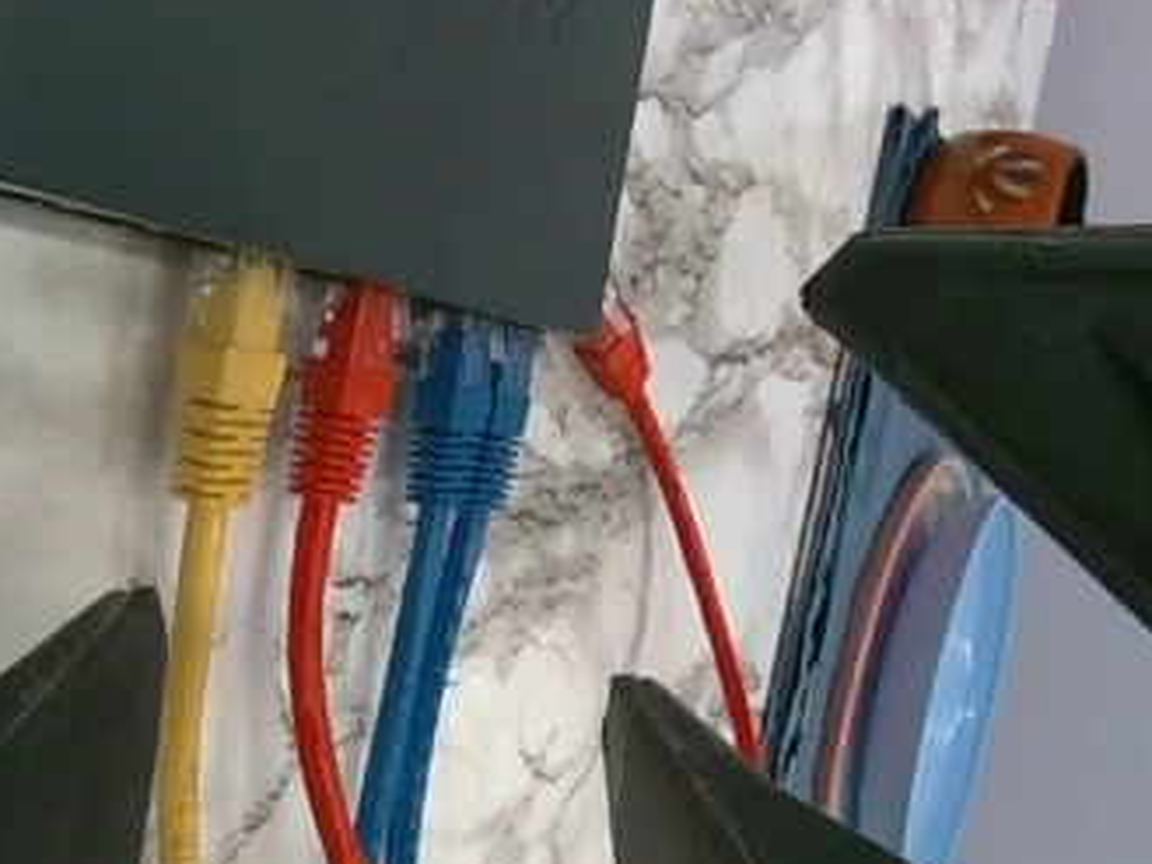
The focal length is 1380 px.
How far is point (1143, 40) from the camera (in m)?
0.734
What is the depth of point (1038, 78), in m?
0.705
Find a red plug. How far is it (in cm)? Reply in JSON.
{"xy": [351, 372], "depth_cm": 20.7}
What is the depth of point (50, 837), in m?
0.107
